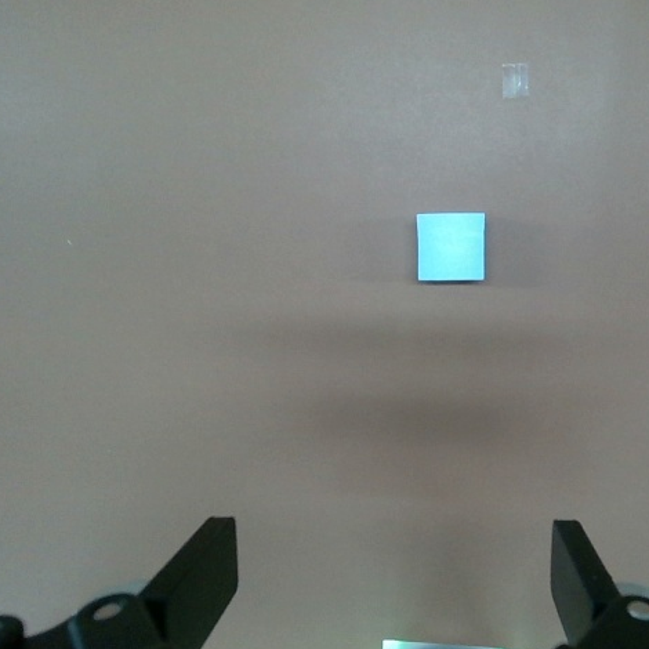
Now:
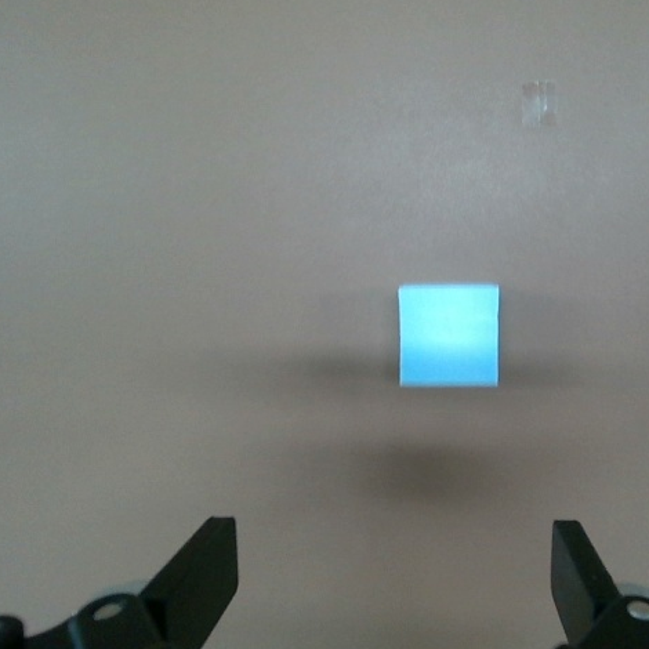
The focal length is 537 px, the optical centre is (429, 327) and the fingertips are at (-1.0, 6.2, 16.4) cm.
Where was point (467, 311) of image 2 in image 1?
[463, 230]
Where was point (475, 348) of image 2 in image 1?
[469, 254]
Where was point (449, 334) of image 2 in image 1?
[451, 245]
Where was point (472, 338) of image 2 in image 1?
[467, 248]
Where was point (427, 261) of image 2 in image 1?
[435, 197]
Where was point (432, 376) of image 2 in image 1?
[440, 273]
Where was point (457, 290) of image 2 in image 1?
[456, 216]
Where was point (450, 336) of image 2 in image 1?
[452, 246]
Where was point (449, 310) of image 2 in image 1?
[451, 229]
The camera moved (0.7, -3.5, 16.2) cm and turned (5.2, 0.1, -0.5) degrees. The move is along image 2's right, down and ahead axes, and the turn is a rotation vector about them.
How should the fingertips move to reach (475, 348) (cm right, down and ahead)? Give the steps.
In image 1: (469, 254)
Lens distortion: small
Without the rotation = (469, 254) rotated by (-5.2, -0.1, 0.5) degrees = (468, 304)
Disparity in y = 304 - 348 = -44 px
Pixels from centre = 304 - 327 = -23 px
Depth = (focal length * move down - pixels from centre * move ahead) / disparity = (537 * (-3.5) - (-23) * 16.2) / (-44) = (-1879.5 - (-372.6)) / (-44) = -1506.9 / (-44) = 34.2 cm
Right of the camera = (x - centre x) * depth / focal length = (475 - 429) * 34.2 / 537 = 2.9 cm
Down from the camera = (y - centre y) * depth / focal length = (348 - 327) * 34.2 / 537 = 1.3 cm
Offset = (right, down, depth) - fingertips = (2.9, 1.3, 34.2) - (-1.0, 6.2, 16.4) = (3.9, -4.9, 17.8) cm
Would the fingertips close on that exact spot? no
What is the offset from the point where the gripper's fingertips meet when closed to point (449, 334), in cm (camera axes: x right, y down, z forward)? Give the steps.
In image 1: (451, 245)
Lens distortion: small
Without the rotation = (451, 245) rotated by (-5.2, -0.1, 0.5) degrees = (450, 295)
Disparity in y = 295 - 334 = -39 px
Pixels from centre = 295 - 327 = -32 px
Depth = (focal length * move down - pixels from centre * move ahead) / disparity = (537 * (-3.5) - (-32) * 16.2) / (-39) = (-1879.5 - (-518.4)) / (-39) = -1361.1 / (-39) = 34.9 cm
Right of the camera = (x - centre x) * depth / focal length = (449 - 429) * 34.9 / 537 = 1.3 cm
Down from the camera = (y - centre y) * depth / focal length = (334 - 327) * 34.9 / 537 = 0.5 cm
Offset = (right, down, depth) - fingertips = (1.3, 0.5, 34.9) - (-1.0, 6.2, 16.4) = (2.3, -5.7, 18.5) cm
Would the fingertips close on that exact spot? no
